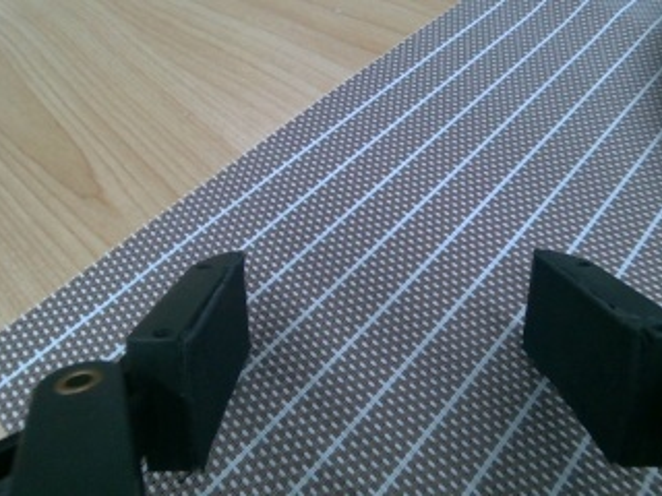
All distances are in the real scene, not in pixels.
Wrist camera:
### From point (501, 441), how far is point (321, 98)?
~11.4 cm

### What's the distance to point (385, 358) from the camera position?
~10.3 cm

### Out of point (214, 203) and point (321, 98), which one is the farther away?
point (321, 98)

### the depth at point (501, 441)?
~9.3 cm

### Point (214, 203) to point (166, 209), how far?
~1.3 cm

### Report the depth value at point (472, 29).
~16.6 cm

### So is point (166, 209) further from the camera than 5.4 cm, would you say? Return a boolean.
true

